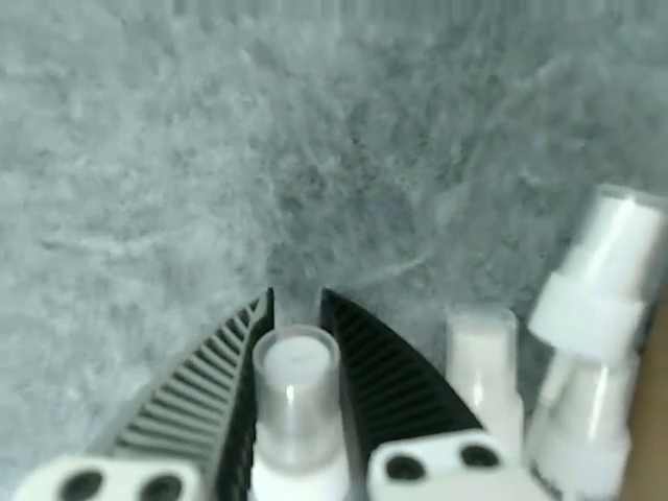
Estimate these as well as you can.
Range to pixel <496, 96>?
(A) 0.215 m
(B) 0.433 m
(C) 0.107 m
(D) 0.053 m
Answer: (C) 0.107 m
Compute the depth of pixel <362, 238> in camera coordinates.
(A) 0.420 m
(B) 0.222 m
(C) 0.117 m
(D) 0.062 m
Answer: (C) 0.117 m
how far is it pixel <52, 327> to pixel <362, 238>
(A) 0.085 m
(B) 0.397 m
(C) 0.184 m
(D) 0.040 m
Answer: (A) 0.085 m
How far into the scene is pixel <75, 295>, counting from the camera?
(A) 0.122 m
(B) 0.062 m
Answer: (A) 0.122 m
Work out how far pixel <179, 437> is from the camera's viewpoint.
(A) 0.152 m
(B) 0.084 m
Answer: (B) 0.084 m
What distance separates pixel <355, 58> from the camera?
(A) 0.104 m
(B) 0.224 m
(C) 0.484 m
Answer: (A) 0.104 m
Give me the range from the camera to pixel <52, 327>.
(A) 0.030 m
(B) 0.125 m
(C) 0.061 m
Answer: (B) 0.125 m
